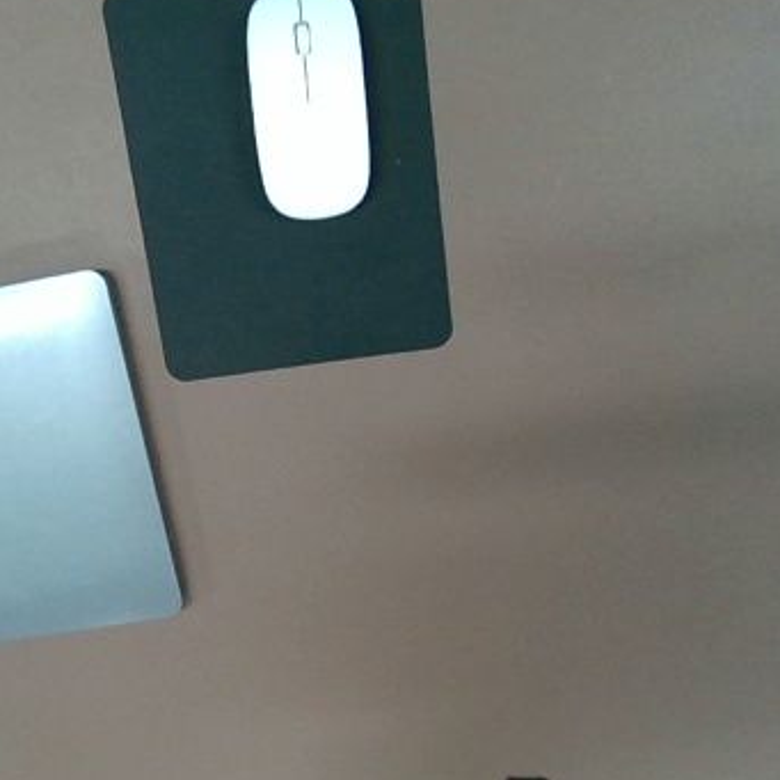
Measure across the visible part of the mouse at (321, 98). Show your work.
Physical span: about 5.7 cm
Edge pixels: (253, 104), (364, 95)
Span in pixels = sqrt((364 - 253)^2 + (104 - 95)^2) = 111 px
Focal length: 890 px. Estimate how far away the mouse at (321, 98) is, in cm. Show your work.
Depth = focal length * physical span / span in pixels = 890 * 5.7 / 111 = 45.7 cm
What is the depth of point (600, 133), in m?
0.465
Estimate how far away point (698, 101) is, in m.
0.458
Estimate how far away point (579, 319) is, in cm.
49.4
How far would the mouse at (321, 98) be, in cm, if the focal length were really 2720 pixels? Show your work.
Depth = focal length * physical span / span in pixels = 2720 * 5.7 / 111 = 139.7 cm
